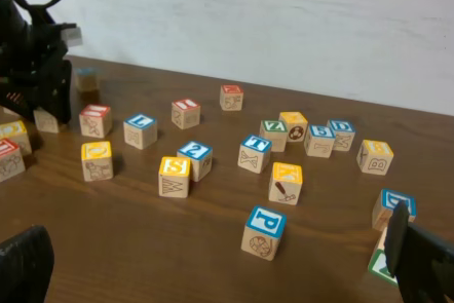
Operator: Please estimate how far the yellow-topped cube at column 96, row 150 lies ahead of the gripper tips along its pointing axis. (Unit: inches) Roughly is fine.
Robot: I'd say 10 inches.
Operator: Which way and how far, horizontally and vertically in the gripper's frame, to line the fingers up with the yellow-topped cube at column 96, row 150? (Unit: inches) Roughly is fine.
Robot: It's 5 inches to the left and 4 inches down in the gripper's frame.
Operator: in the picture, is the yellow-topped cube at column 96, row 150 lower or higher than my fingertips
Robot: The yellow-topped cube at column 96, row 150 is higher in the picture.
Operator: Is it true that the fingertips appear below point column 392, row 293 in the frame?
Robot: No.
